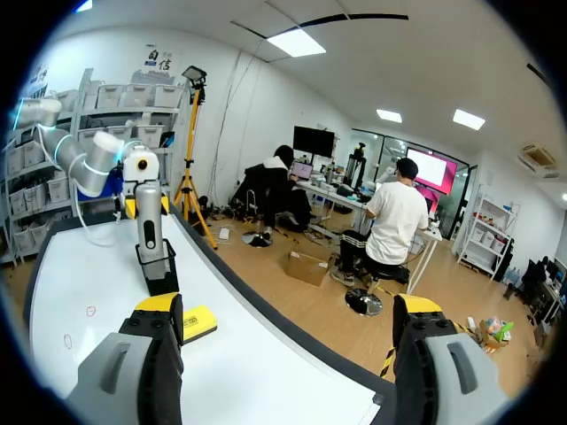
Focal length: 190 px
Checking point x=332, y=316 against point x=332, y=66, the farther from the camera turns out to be point x=332, y=66.
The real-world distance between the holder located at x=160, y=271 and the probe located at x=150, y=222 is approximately 0.10 m.
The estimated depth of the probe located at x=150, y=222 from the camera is 0.26 m.
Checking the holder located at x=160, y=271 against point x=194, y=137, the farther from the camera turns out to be point x=194, y=137.
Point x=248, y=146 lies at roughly 2.90 m from the camera.
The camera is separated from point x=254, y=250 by 2.03 m.
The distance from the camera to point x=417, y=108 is 2.65 m.
